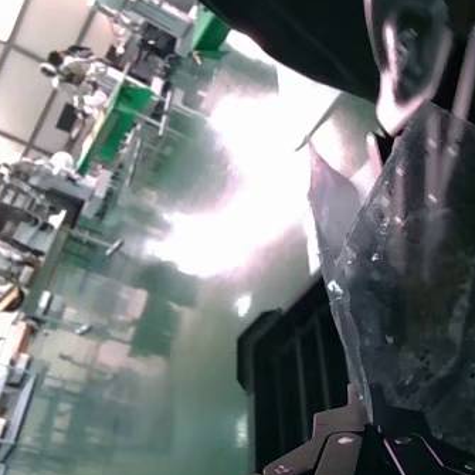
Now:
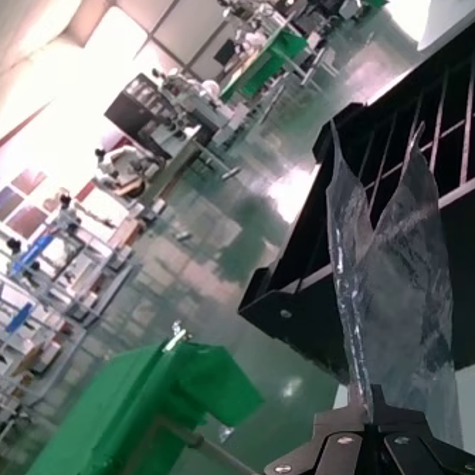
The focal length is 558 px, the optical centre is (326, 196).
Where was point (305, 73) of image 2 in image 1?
[159, 122]
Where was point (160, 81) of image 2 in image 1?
[5, 170]
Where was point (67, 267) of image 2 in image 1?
out of view
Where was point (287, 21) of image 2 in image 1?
[124, 75]
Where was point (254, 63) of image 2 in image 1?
[103, 126]
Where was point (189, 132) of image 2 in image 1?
[55, 221]
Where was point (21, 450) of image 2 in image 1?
out of view
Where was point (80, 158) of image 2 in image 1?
out of view
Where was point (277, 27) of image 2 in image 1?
[115, 83]
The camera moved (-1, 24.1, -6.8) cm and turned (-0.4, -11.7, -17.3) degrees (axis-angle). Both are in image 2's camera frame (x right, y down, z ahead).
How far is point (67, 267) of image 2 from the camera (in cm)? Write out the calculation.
In image 1: out of view, so can't triangulate
Depth by eye ≈ 721.1 cm
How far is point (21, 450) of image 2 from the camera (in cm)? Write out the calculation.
In image 1: out of view, so can't triangulate
Depth by eye ≈ 534.4 cm
